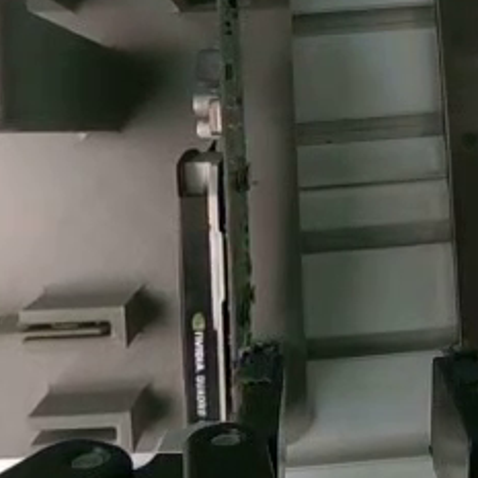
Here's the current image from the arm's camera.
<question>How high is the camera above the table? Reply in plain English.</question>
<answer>The camera is at 29.7 cm.</answer>
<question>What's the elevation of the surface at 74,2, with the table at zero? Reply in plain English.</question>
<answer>It's 1.6 cm up.</answer>
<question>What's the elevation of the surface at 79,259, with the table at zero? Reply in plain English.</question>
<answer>Its height is 1.6 cm.</answer>
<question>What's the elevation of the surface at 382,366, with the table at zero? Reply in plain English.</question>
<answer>Its height is 0.0 cm.</answer>
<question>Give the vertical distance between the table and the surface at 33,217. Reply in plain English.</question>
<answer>Its height is 1.7 cm.</answer>
